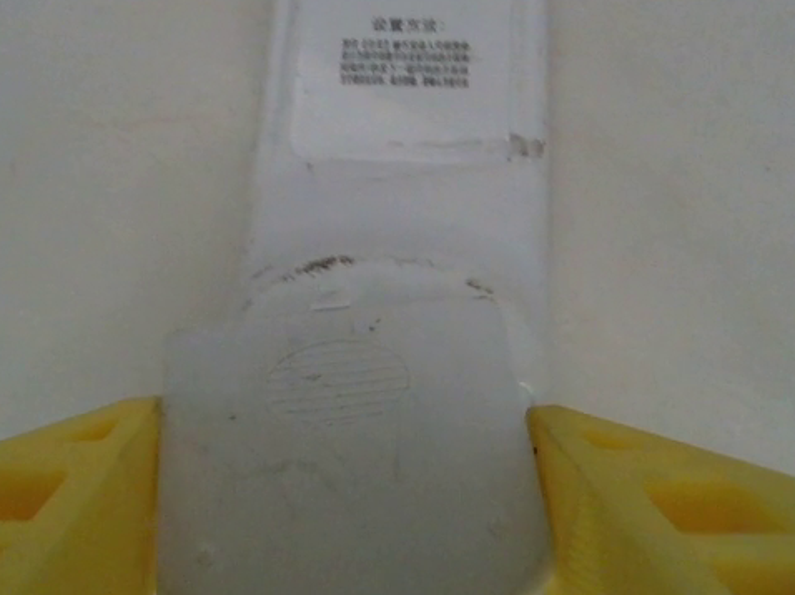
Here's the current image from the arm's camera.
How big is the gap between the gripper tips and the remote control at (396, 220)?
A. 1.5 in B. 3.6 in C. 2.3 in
A.
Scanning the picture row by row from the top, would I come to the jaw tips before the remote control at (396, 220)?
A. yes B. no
B.
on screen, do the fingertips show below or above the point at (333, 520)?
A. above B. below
A.
